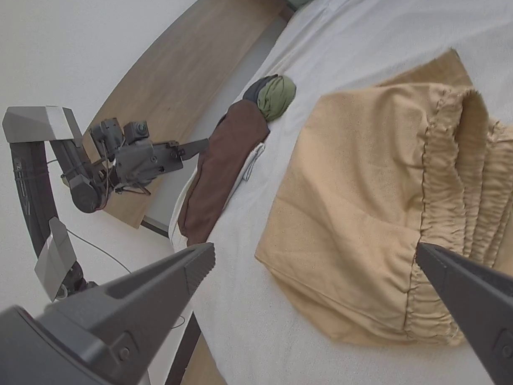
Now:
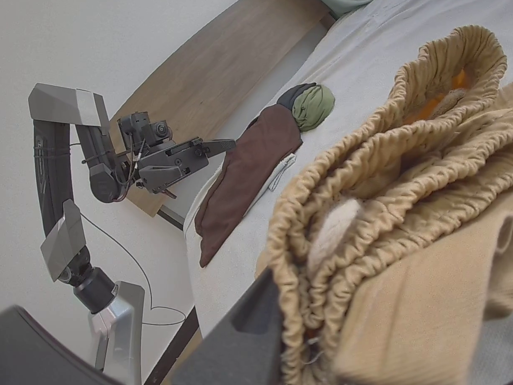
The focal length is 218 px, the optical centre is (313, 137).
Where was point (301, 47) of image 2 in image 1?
[262, 42]
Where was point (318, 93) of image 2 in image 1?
[280, 83]
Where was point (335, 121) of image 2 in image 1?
[297, 107]
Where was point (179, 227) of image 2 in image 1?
[164, 235]
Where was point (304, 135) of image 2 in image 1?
[270, 125]
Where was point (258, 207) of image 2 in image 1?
[235, 197]
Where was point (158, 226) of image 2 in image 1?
[143, 236]
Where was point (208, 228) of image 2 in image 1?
[192, 227]
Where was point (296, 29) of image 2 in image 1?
[255, 25]
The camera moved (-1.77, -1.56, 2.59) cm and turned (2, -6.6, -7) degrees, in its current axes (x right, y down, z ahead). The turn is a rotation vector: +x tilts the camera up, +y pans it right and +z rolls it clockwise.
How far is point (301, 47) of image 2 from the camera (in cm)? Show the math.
Same point in image 1: (262, 42)
Lens distortion: too large to triangulate
Depth ≈ 117.3 cm
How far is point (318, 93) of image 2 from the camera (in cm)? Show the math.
Same point in image 1: (280, 83)
Lens distortion: small
Corrected for the turn = (280, 83) rotated by (-2, 6.6, 7) degrees = (312, 89)
Shift in x = 312 − 318 = -6 px, too small to triangulate
Depth ≈ 50.3 cm
